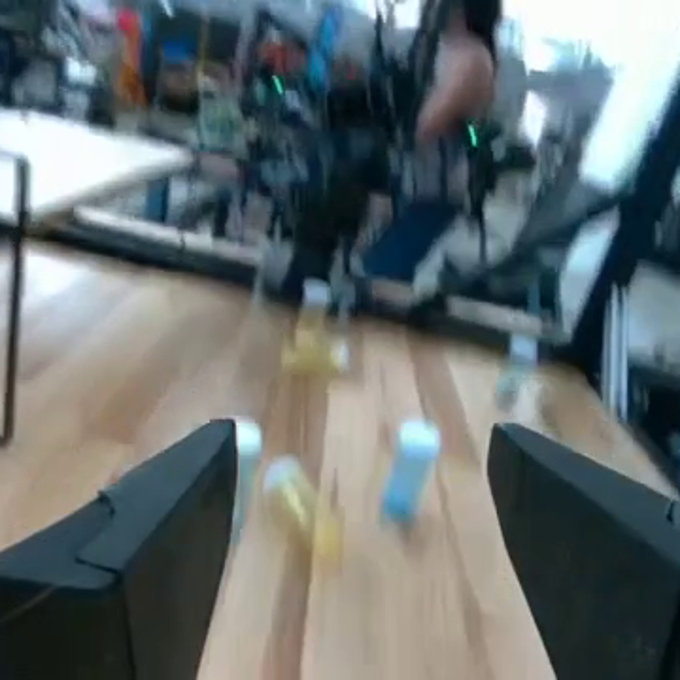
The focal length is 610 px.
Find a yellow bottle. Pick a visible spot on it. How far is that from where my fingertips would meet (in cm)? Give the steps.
Where the fingertips would meet: at (376, 452), depth ≈ 11.0 cm
Yellow bottle: at (291, 497), depth ≈ 38.1 cm
Forward = object depth − fingertip depth = 38.1 − 11.0 = 27.1 cm
Right of the fingertips ≈ -2.7 cm
Down from the fingertips ≈ 7.6 cm
Total distance = √(forward² + right² + down²) = √(27.1² + (-2.7)² + 7.6²) = 28.3 cm
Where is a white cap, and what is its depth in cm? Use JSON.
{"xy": [418, 433], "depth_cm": 39.0}
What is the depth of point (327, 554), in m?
0.355
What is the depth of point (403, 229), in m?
0.706
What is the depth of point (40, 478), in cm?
35.4
